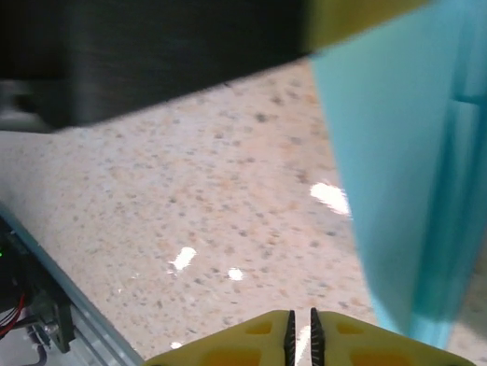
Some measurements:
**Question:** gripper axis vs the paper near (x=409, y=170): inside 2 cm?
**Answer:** No

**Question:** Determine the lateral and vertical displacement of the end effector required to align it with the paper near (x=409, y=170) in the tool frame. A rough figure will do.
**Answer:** Right 3 cm, up 4 cm

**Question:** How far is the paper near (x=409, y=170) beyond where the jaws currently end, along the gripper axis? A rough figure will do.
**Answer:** About 2 cm

